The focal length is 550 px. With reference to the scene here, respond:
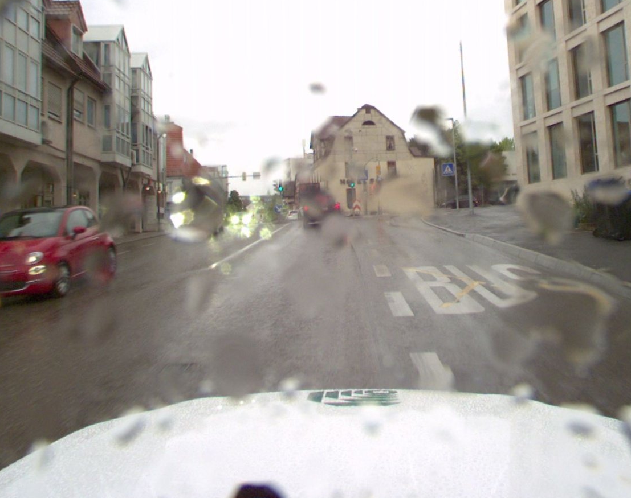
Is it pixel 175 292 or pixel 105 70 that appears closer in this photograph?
pixel 175 292

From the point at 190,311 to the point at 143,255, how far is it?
9.08m

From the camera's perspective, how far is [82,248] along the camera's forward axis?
1010 cm

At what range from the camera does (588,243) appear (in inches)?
450

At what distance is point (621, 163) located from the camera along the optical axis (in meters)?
26.4

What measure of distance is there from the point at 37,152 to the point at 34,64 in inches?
122

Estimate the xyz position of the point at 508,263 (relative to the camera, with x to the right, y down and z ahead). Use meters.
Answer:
(3.70, 0.24, 10.47)

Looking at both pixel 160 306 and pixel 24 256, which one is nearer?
pixel 160 306

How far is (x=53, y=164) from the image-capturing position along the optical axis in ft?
66.6

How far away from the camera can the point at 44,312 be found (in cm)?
922

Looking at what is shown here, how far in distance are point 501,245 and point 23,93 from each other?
1441 cm

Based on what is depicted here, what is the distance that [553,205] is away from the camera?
31.6 m

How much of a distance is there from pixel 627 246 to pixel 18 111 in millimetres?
16422

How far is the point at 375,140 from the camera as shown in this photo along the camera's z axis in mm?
63471

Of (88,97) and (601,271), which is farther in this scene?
(88,97)

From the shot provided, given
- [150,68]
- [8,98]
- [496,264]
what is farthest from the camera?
[150,68]

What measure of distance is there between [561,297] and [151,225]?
30.1 m

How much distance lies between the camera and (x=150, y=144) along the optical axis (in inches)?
1193

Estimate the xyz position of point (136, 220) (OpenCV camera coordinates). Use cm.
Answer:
(-1104, -190, 3503)

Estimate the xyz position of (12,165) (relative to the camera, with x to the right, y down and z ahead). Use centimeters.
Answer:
(-937, -263, 1748)

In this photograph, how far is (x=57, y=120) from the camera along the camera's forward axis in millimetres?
20275

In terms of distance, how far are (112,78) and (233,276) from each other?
1815 centimetres

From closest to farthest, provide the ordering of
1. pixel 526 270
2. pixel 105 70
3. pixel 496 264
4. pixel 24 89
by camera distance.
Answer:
pixel 526 270 < pixel 496 264 < pixel 24 89 < pixel 105 70
